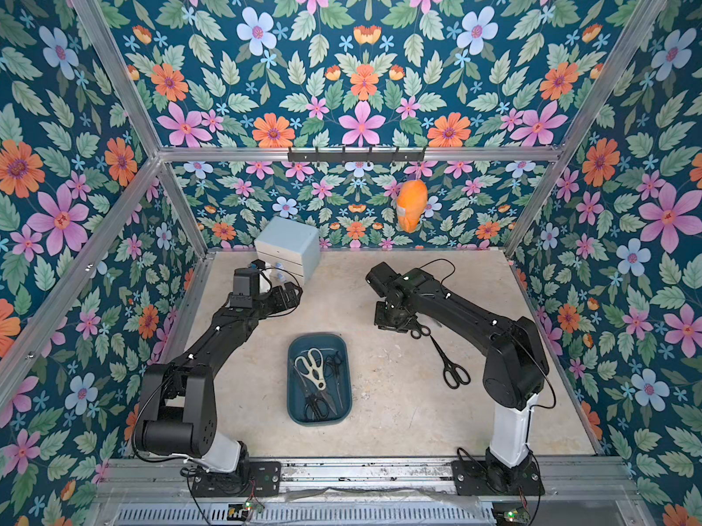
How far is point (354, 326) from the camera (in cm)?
102.6
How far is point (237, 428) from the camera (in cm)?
83.4
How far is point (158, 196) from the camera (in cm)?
99.5
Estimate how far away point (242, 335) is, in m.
0.638
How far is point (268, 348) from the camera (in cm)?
97.6
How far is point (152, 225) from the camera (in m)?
0.969
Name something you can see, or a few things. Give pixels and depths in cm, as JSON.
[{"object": "teal plastic storage box", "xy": [296, 344], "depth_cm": 91.0}, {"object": "blue black handled scissors", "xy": [312, 409], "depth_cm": 84.6}, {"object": "black scissors near pink", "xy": [335, 360], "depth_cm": 93.4}, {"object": "orange hanging plush toy", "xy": [412, 205], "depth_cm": 98.8}]
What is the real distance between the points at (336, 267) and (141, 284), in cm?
61.0
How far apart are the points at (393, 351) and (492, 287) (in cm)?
44.4
